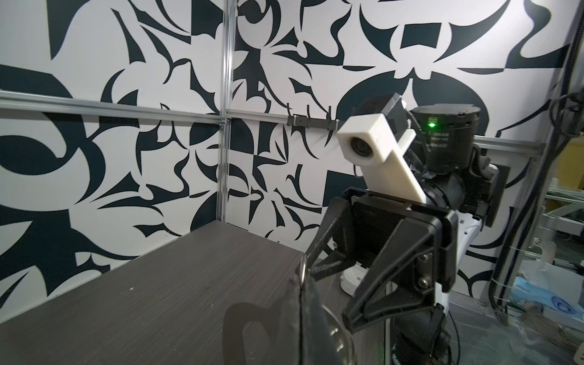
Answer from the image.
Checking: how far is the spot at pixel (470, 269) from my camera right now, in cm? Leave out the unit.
62.2
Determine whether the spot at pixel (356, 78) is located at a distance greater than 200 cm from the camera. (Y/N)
N
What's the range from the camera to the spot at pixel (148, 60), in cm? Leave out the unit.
58.8
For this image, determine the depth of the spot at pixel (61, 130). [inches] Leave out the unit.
18.1
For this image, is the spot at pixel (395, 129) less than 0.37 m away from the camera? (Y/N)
Y
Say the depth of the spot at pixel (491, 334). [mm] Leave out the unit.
507
